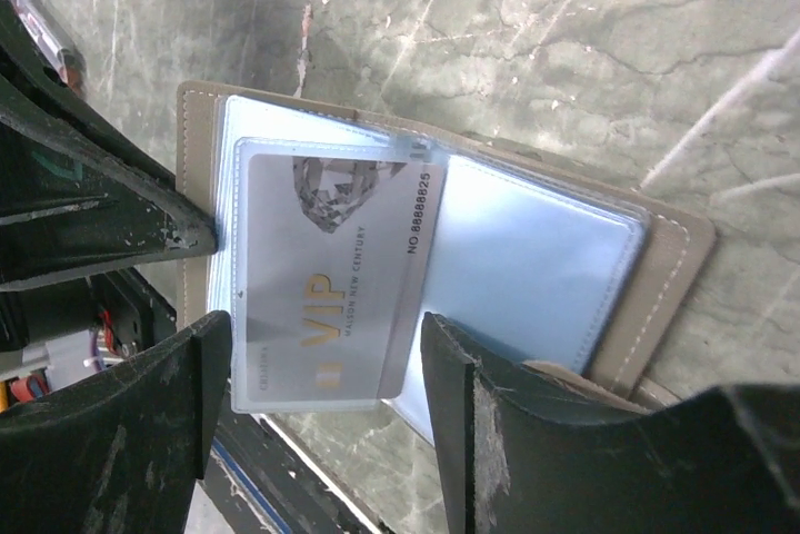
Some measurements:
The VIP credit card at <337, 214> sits 1.5 inches from the gripper's fingertips.
